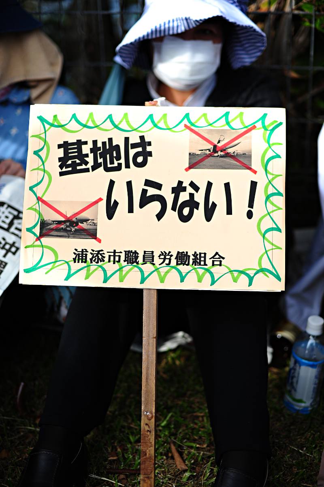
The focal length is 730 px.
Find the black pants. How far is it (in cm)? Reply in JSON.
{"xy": [215, 352], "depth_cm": 137.9}
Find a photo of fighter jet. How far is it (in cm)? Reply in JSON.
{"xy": [217, 153], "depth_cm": 128.3}
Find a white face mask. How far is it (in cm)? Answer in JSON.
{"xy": [185, 61], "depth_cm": 154.3}
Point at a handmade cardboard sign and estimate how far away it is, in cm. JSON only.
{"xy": [155, 198], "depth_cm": 128.8}
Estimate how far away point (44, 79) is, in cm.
172.6
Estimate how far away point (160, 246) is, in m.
1.286
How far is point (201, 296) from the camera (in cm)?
143.2
